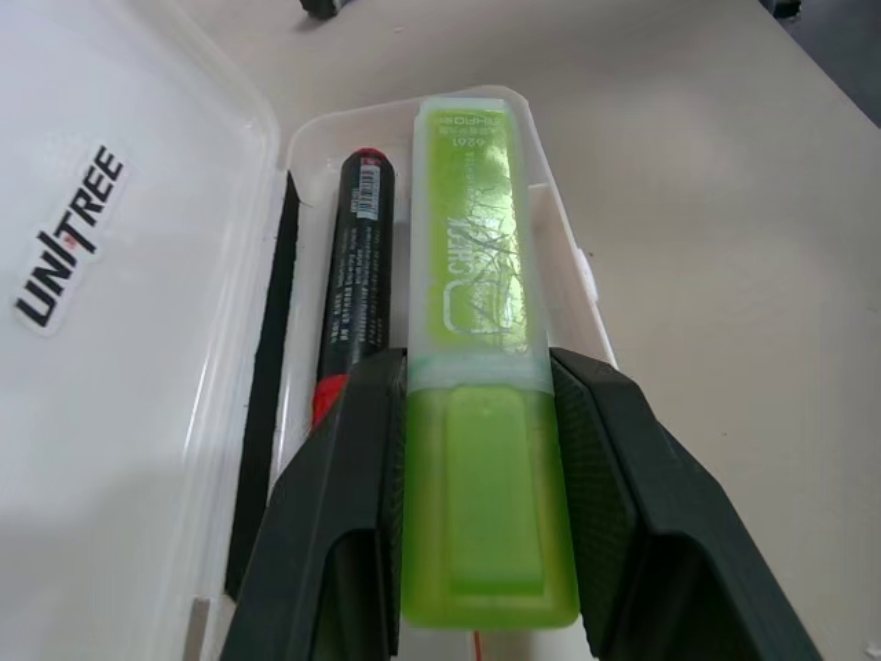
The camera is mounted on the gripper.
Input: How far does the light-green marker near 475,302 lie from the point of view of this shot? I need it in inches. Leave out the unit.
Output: 3.8
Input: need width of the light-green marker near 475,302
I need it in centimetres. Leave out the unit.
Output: 2.3
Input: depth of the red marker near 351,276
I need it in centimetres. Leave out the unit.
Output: 14.5
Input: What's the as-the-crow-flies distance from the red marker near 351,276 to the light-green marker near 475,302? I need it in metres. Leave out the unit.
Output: 0.058
